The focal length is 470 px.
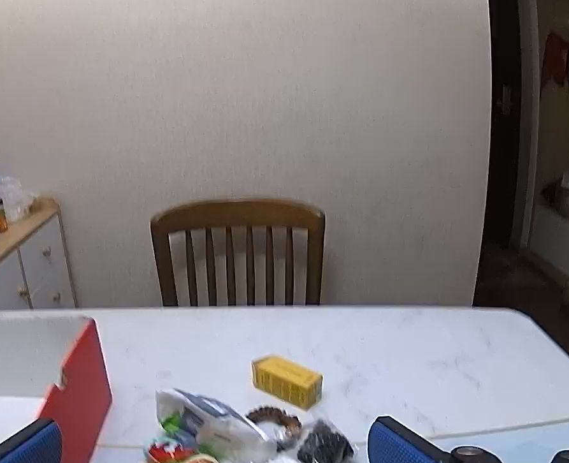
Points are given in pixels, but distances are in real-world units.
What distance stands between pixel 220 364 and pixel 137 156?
85.5 centimetres

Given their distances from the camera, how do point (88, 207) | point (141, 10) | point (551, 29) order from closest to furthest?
point (141, 10), point (88, 207), point (551, 29)

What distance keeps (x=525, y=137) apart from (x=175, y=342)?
9.837ft

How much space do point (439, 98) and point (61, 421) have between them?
126.1cm

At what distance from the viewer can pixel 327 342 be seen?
0.618 meters

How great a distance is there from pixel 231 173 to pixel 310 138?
0.777 feet

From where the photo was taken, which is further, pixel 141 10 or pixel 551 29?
pixel 551 29

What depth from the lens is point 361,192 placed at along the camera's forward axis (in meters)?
1.353

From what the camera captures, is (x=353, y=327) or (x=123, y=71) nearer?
(x=353, y=327)

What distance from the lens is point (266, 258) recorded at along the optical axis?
50.44 inches

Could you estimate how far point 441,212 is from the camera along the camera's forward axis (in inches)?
54.75

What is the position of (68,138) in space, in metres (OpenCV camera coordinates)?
(-0.593, -0.280, 1.229)

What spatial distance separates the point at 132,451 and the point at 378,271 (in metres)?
1.109

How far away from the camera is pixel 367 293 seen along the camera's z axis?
144.8 centimetres

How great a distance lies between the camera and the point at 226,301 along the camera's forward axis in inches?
51.85

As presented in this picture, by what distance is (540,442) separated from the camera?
0.419 meters

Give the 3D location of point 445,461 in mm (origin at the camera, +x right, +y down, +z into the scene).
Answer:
(35, 46, 88)

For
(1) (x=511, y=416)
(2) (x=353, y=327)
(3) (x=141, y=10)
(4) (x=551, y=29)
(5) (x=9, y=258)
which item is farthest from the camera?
(4) (x=551, y=29)

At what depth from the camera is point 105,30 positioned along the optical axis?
1.155 meters

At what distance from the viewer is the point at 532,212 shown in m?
2.922

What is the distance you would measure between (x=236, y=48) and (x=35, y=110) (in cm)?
58.3

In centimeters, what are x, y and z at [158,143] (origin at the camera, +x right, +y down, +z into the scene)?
(-33.6, -24.6, 126.4)

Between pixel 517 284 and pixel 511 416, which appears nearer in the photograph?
pixel 511 416
